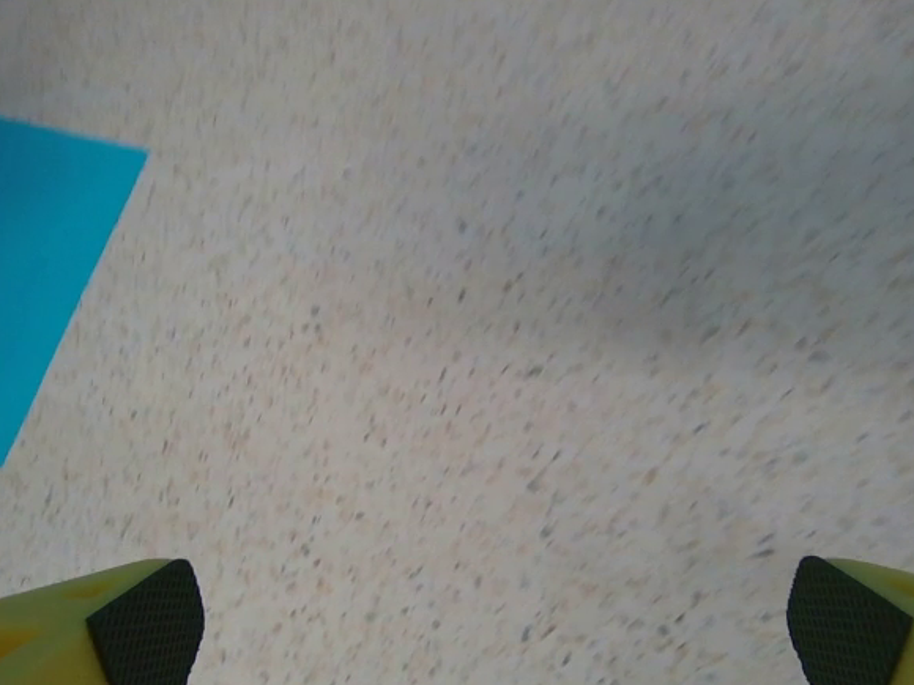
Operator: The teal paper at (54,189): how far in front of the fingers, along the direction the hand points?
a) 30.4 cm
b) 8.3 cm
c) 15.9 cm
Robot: a
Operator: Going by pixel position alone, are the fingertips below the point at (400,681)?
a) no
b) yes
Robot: a
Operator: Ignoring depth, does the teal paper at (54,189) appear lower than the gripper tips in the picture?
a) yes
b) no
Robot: b
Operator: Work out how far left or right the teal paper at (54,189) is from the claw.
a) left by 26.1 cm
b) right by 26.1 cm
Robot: a
